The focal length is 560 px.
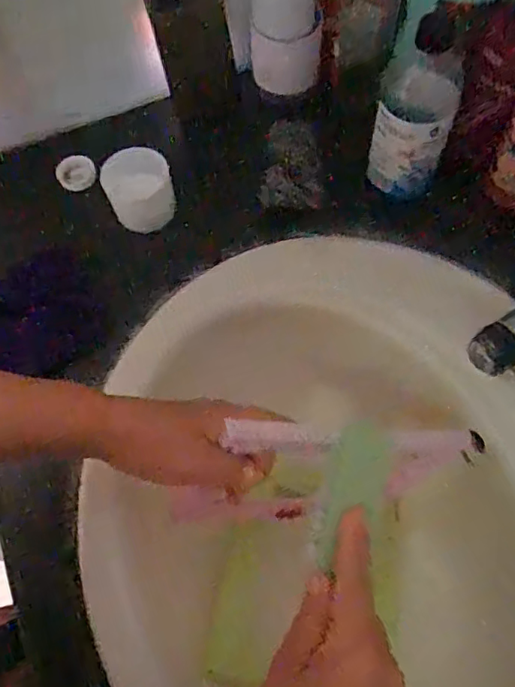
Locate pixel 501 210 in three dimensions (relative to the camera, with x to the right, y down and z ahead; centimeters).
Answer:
(24.3, -13.2, 55.2)

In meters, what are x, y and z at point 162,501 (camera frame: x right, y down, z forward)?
(-0.079, 0.131, 0.465)

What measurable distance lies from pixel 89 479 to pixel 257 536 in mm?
146

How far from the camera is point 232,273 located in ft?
1.729

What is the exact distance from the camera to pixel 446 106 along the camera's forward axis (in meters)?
0.501

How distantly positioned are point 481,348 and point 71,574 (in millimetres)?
349

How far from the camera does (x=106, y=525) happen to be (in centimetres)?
45.1

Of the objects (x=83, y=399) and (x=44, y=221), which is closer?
(x=83, y=399)

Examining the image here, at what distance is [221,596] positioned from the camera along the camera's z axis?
45.3cm

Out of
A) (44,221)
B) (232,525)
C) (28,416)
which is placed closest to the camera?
(28,416)

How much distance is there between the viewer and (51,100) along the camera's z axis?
60.8 centimetres

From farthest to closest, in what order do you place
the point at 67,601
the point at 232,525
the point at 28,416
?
the point at 232,525 → the point at 67,601 → the point at 28,416

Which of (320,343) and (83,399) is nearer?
(83,399)

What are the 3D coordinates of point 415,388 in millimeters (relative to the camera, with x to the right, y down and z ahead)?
(141, 40, 496)

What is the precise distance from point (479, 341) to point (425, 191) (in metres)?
0.236

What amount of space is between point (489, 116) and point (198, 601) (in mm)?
503

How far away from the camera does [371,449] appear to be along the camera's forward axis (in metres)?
0.503

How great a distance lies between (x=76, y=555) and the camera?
1.445 ft

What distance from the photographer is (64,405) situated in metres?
0.354

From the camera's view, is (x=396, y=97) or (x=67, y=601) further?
(x=396, y=97)

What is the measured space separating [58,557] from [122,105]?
0.495 metres

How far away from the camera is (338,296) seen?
530mm

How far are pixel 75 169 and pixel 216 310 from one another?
23.4 centimetres
